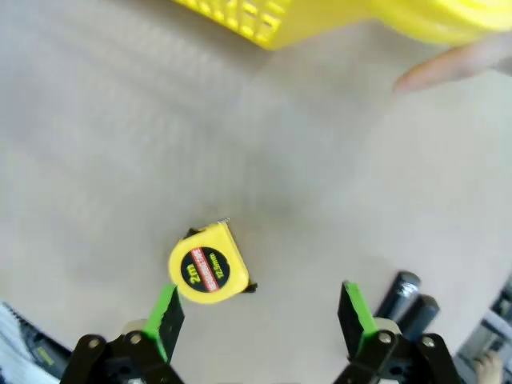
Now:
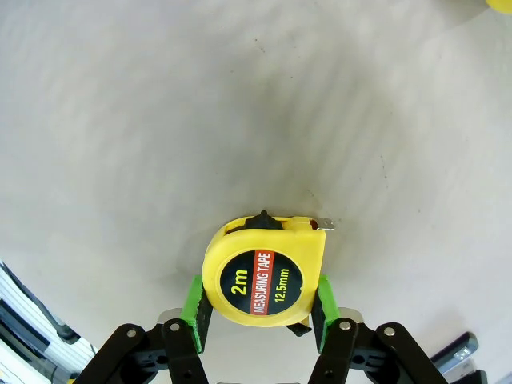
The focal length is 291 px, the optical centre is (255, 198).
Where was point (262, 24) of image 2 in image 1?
[151, 125]
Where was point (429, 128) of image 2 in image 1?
[265, 142]
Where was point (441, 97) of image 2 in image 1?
[265, 120]
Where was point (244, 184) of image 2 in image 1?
[172, 214]
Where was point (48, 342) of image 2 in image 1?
out of view
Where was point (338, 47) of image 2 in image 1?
[193, 121]
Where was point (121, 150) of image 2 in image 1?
[100, 217]
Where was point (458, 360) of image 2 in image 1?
[406, 296]
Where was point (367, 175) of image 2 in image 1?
[239, 184]
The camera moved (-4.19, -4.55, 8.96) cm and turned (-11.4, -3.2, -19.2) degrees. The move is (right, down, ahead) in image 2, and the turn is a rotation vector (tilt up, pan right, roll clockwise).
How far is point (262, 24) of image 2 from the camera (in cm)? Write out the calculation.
Same point in image 1: (151, 125)
Lens distortion: too large to triangulate
Estimated depth ≈ 10.5 cm
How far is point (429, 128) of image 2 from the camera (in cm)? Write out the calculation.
Same point in image 1: (265, 142)
Lens distortion: too large to triangulate
Estimated depth ≈ 11.9 cm
